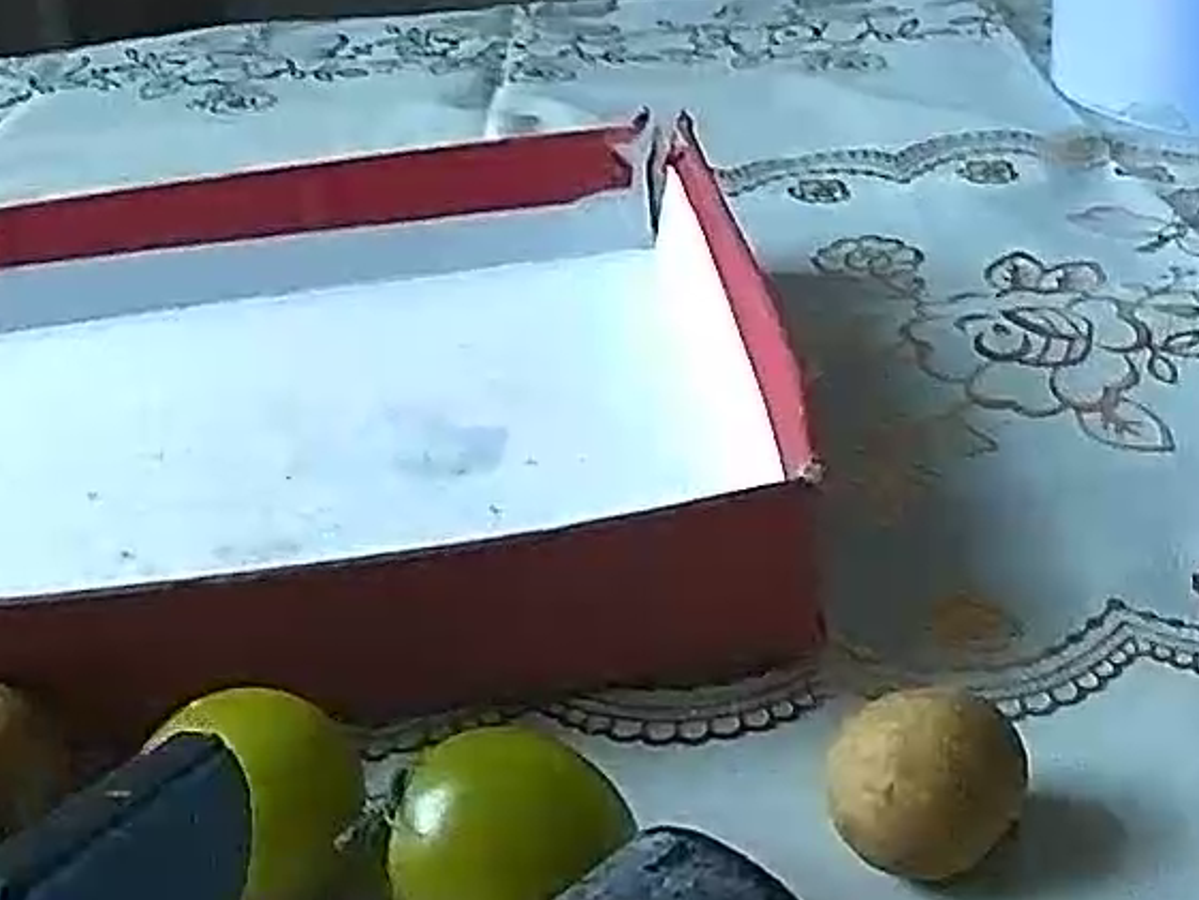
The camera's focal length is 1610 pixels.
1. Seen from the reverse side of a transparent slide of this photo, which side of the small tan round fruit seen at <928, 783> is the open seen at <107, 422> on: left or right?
right
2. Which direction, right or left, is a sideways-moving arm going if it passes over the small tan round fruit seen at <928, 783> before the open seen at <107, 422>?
left
